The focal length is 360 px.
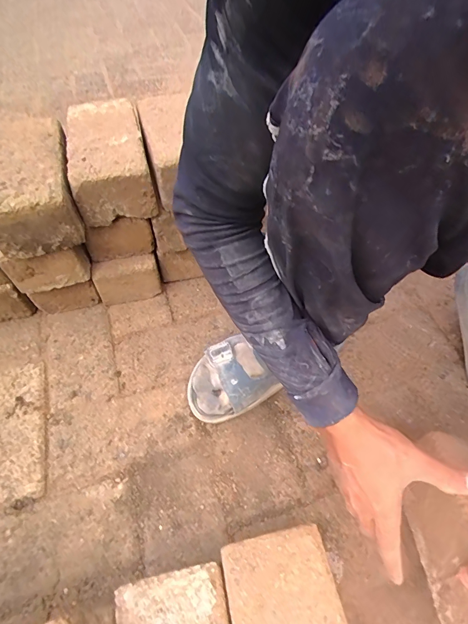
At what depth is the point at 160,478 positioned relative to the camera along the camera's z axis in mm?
474

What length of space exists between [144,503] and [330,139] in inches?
18.30

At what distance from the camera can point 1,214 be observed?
426mm

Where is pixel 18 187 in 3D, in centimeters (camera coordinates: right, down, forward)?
(-26.4, -15.2, 44.1)

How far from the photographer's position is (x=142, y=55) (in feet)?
4.100

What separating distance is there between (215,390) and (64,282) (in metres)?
0.285

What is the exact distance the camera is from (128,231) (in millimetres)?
549

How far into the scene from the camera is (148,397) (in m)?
0.541

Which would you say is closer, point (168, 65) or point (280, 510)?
point (280, 510)

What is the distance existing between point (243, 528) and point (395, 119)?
46.1 cm

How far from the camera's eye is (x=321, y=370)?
32.6cm

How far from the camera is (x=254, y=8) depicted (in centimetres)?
18.9

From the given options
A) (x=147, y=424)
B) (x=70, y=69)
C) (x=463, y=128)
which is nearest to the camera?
(x=463, y=128)

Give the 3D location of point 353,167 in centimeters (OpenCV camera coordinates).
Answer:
(5.1, -6.1, 15.3)

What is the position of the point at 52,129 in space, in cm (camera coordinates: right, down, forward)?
(-25.4, -25.6, 50.6)

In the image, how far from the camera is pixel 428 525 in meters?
0.375

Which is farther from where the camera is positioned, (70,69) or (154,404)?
(70,69)

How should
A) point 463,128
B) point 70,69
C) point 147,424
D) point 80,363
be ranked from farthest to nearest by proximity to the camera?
point 70,69
point 80,363
point 147,424
point 463,128

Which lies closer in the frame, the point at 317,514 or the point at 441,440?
the point at 441,440

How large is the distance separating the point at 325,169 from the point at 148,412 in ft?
1.482

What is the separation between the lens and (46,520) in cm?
44.7

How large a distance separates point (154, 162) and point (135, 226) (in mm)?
108

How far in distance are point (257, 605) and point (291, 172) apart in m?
0.376
